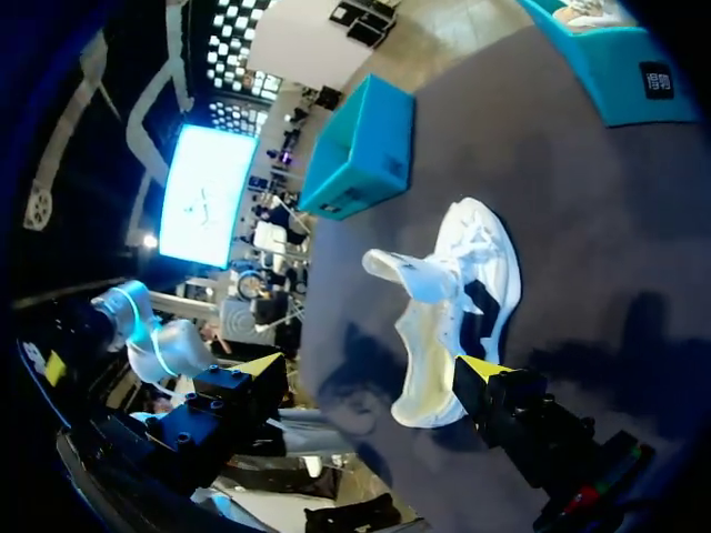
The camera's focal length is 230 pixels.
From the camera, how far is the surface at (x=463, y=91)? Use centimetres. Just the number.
34.5
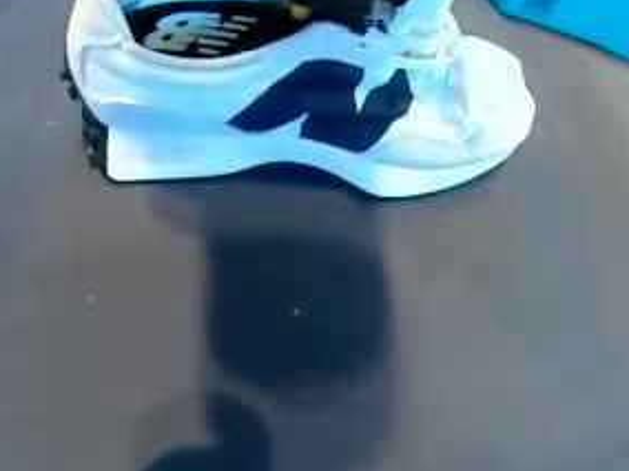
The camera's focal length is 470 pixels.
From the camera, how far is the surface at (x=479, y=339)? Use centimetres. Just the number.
26.3
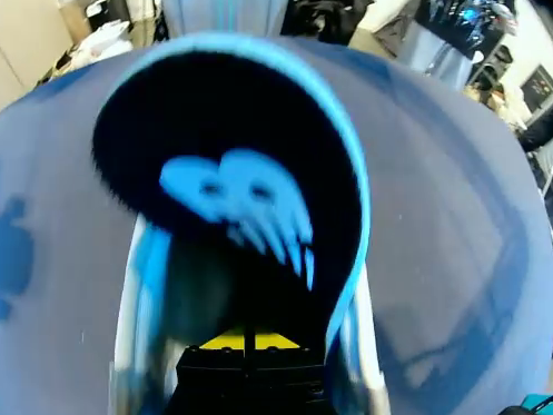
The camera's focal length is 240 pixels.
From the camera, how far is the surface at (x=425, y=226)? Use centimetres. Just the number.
18.3
